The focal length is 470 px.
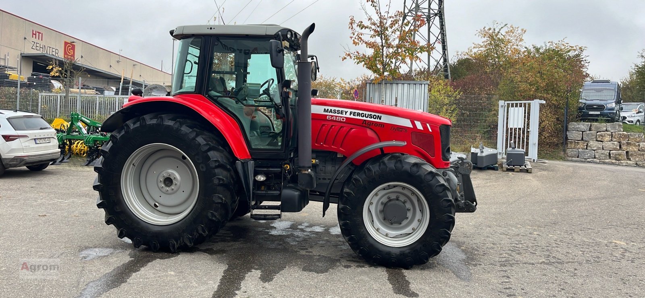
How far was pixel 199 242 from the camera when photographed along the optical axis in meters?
4.88

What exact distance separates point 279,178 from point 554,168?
10976mm

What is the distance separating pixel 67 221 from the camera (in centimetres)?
634

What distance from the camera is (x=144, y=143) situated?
4945 millimetres

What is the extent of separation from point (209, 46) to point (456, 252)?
3.62 meters

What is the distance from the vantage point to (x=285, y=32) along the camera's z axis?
5.03 metres

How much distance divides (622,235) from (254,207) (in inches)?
201

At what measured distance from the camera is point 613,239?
20.3 feet

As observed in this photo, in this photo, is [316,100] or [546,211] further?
[546,211]

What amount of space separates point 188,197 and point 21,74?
1371 inches

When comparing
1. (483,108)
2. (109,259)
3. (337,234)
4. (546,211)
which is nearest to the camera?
(109,259)

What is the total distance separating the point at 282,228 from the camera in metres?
6.25

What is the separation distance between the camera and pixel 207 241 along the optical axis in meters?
5.46

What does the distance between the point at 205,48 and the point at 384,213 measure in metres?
2.62

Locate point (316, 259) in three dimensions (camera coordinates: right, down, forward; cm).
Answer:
(-6, 116, 491)

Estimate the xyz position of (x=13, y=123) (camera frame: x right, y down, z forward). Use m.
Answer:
(-6.90, -0.57, 10.45)

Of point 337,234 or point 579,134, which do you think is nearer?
point 337,234

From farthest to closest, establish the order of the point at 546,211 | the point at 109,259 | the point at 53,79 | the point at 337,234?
the point at 53,79, the point at 546,211, the point at 337,234, the point at 109,259

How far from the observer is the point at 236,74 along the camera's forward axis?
200 inches

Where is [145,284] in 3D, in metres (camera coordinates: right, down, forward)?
(-1.52, 1.16, 4.01)

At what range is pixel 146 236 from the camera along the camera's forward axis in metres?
4.90

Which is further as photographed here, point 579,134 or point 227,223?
point 579,134

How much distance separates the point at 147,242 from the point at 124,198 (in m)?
0.55
